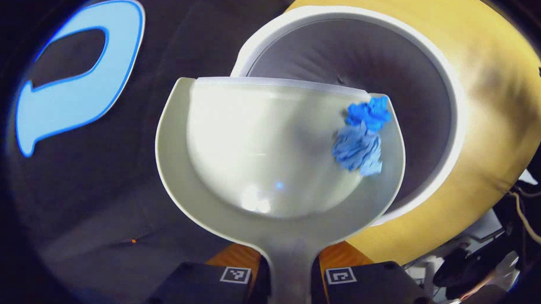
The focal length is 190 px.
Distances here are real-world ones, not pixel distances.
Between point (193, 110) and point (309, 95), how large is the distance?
100 mm

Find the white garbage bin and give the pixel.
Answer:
[442,93]

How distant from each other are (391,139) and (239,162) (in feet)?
0.42

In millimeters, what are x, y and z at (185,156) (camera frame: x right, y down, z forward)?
(-70, 3, 144)

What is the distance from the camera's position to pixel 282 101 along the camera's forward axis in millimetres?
149

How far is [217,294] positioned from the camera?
0.05 m

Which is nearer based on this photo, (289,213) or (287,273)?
(287,273)

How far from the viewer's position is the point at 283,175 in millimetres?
148

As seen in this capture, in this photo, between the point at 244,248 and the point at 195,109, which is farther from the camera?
the point at 195,109

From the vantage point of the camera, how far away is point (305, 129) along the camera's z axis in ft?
0.49

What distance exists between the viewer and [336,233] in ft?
0.36

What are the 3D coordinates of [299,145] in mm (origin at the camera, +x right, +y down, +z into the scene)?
(24, -6, 150)

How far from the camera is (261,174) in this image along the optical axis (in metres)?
0.15

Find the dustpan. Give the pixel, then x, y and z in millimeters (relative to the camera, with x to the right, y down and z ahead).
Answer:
[265, 151], at (-4, 0, 151)

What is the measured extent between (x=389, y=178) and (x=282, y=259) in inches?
4.09

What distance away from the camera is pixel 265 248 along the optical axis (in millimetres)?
103

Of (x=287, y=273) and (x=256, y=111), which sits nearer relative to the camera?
(x=287, y=273)

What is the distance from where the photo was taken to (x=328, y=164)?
0.15 metres

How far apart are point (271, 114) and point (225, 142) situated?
0.150 ft
